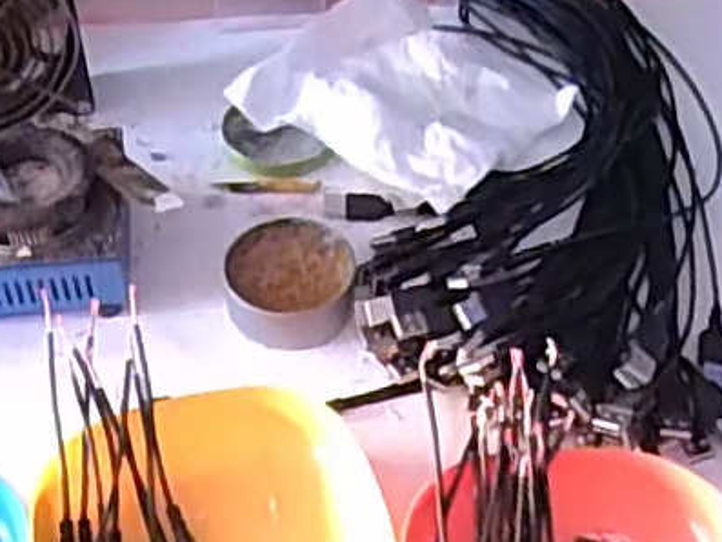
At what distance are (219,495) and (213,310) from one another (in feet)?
0.38

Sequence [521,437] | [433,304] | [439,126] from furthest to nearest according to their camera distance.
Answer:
[439,126] → [433,304] → [521,437]

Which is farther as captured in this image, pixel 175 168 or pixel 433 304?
pixel 175 168

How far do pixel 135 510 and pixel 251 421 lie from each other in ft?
0.21

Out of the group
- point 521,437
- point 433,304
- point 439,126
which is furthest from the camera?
point 439,126

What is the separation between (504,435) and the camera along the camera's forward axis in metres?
0.46

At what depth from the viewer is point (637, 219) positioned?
0.58 m

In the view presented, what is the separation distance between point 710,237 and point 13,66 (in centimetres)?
38.7

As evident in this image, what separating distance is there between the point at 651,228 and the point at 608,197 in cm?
2.7

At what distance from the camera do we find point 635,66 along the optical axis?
64.9cm

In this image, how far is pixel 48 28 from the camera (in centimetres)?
61.3

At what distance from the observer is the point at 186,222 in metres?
0.59

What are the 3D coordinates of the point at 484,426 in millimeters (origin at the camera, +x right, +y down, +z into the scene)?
(52, 65, 470)

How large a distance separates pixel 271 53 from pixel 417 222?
139 millimetres

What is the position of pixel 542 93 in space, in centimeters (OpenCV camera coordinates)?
(10.5, -10.3, 65.3)

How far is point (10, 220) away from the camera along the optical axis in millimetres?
527

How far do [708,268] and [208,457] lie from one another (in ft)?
0.89

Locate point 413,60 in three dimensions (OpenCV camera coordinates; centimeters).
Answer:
(3.0, -12.3, 65.3)

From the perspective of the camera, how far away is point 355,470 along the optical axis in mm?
463

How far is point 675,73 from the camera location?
0.66 meters

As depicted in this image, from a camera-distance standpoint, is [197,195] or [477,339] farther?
[197,195]

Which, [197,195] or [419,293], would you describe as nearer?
[419,293]

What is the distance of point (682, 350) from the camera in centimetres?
53.4
